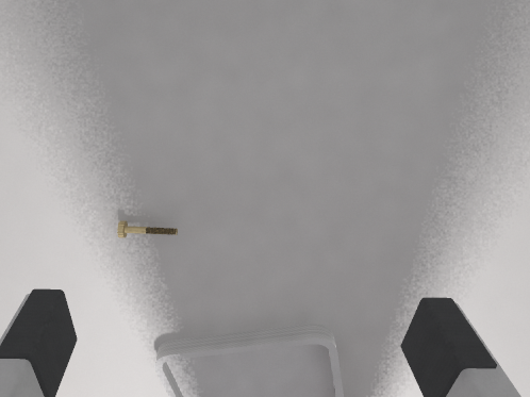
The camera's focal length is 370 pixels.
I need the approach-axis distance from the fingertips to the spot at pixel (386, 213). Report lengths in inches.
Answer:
about 3.5 inches
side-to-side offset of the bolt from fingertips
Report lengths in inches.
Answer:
1.9 inches left
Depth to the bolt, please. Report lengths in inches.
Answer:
about 8.1 inches
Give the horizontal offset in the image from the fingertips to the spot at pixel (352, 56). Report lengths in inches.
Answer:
2.0 inches right
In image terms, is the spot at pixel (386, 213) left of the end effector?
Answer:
no
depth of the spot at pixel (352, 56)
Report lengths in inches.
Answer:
about 6.3 inches
